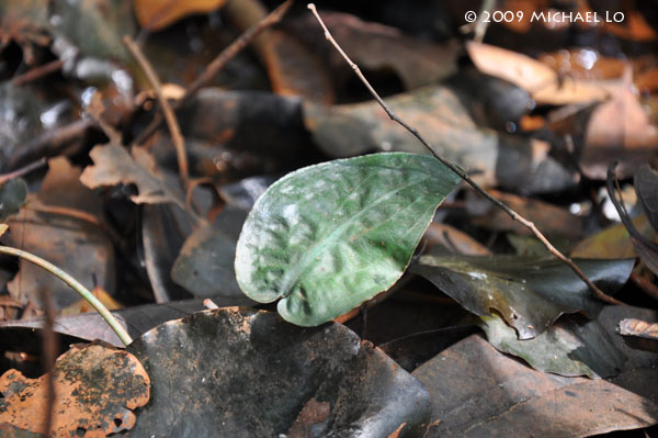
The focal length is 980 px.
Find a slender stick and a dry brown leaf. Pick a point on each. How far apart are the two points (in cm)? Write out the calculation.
Slender stick: pixel (165, 109), depth ≈ 40.0 cm
Dry brown leaf: pixel (61, 238), depth ≈ 34.6 cm
Difference in the image plane ≈ 5.9 cm
Depth difference = 40.0 − 34.6 = 5.4 cm
Distance = √(difference in the image plane² + depth difference²) = √(5.9² + 5.4²) = 8.0 cm
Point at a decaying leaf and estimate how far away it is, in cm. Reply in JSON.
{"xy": [442, 138], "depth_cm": 41.2}
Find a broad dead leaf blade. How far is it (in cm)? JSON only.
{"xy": [521, 287], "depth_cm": 31.5}
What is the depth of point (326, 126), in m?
0.403
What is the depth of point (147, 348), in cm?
28.7
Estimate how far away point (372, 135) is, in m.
0.405
